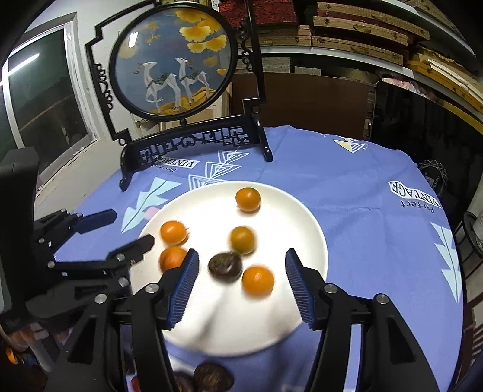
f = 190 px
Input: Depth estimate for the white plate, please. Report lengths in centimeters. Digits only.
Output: 24.8
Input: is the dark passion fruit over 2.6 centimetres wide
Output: yes
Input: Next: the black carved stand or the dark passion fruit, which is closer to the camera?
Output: dark passion fruit
